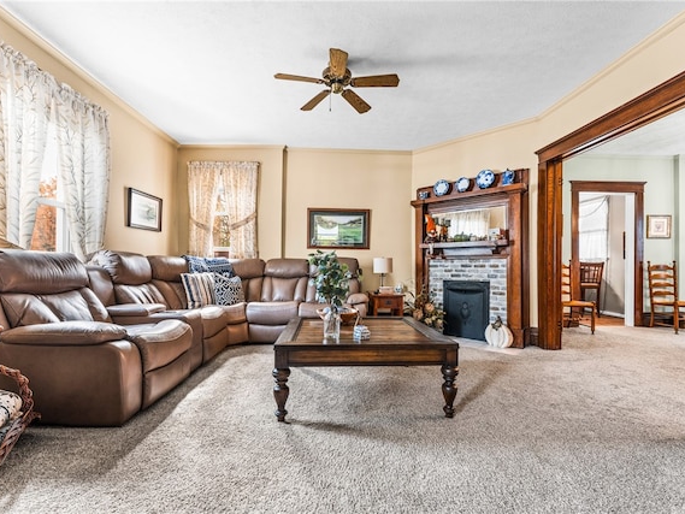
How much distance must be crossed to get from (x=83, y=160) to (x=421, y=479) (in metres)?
3.77

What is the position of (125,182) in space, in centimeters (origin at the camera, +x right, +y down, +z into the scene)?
(-248, -85, 405)

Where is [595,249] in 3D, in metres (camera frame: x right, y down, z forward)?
(5.19, -0.15, 7.03)

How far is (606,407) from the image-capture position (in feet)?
7.37

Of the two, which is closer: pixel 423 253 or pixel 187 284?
pixel 187 284

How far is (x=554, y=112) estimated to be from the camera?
3.81 metres

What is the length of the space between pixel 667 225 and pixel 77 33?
7.78 meters

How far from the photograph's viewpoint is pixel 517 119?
4.17 metres

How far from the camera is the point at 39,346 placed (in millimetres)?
1922

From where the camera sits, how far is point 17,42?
2.63 metres

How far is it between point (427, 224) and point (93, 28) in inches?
161

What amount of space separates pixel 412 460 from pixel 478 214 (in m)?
3.64

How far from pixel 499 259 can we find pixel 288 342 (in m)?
3.22

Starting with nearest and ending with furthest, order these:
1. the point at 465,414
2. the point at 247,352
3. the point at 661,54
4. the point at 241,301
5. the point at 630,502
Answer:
1. the point at 630,502
2. the point at 465,414
3. the point at 661,54
4. the point at 247,352
5. the point at 241,301

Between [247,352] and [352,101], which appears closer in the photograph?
[352,101]

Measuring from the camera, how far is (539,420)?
6.69 feet

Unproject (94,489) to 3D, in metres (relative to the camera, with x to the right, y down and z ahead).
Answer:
(-1.00, 0.94, 1.43)

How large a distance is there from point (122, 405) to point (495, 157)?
4.58 meters

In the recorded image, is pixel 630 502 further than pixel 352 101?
No

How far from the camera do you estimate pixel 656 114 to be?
265 centimetres

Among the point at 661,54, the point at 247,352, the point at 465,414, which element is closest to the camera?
the point at 465,414

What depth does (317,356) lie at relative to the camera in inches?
80.2

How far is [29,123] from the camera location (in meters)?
2.68
